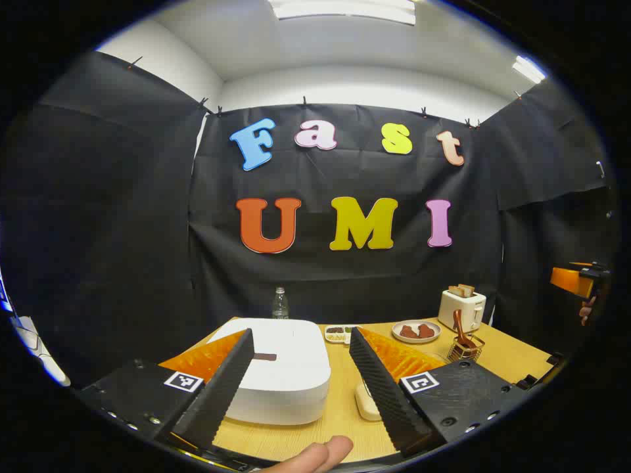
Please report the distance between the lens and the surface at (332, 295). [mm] 980 millimetres
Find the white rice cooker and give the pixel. (285, 378)
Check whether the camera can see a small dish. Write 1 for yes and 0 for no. 1
